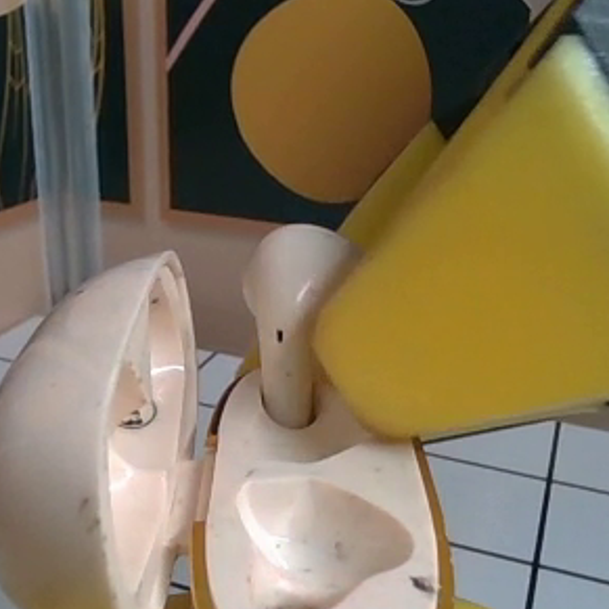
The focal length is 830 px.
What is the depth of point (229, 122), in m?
0.741
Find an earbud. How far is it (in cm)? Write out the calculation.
Location: (302, 264)
Edges: (263, 398), (312, 227)
Apparent span = √((312 − 263)² + (398 − 227)²) = 178 px
Physical span ≈ 2.2 cm
Distance from the camera = focal length × physical span / apparent span = 830 × 2.2 / 178 = 10.3 cm
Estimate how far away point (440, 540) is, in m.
0.074
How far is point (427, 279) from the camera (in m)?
0.083
